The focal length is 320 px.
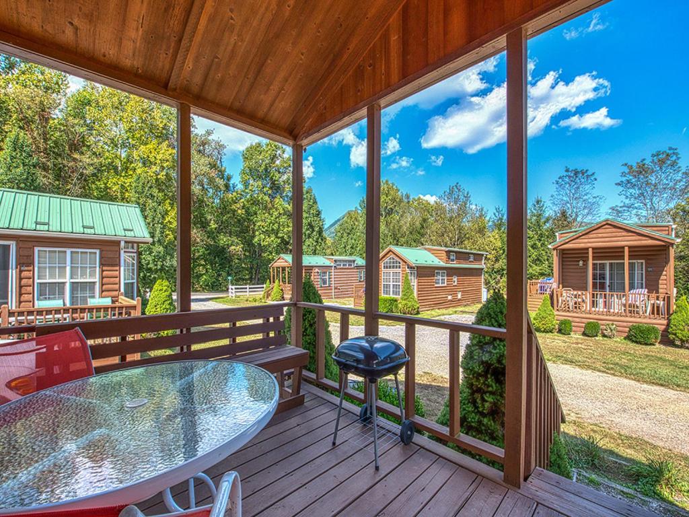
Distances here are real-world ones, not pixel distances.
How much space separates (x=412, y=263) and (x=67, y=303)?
274 centimetres

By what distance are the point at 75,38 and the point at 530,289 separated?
143 inches

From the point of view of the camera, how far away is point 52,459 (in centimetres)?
97

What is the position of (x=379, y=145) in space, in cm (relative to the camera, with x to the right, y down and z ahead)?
(32, -102, 289)

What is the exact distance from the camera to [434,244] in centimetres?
257

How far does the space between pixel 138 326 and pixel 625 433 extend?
3285 mm

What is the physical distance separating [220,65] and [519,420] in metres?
3.53

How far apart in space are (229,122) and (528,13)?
2.69m

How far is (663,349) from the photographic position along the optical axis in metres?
1.68

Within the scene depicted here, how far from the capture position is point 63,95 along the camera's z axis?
2.52m

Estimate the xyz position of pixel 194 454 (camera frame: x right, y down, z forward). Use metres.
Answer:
(-0.46, 0.60, 0.98)

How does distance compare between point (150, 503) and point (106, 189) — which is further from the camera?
point (106, 189)

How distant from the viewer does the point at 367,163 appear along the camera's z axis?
2.92 m

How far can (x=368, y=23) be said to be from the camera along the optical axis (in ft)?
9.09

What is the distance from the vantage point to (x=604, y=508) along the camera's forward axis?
174 cm

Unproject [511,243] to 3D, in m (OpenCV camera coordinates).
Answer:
(1.04, -0.09, 2.00)

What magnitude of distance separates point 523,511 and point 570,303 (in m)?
1.20

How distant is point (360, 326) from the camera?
11.0 ft

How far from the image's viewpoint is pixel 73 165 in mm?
2551

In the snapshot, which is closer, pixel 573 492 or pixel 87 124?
pixel 573 492

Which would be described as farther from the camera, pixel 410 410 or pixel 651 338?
pixel 410 410

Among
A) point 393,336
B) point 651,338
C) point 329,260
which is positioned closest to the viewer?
point 651,338

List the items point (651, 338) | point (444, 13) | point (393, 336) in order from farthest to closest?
point (393, 336) → point (444, 13) → point (651, 338)
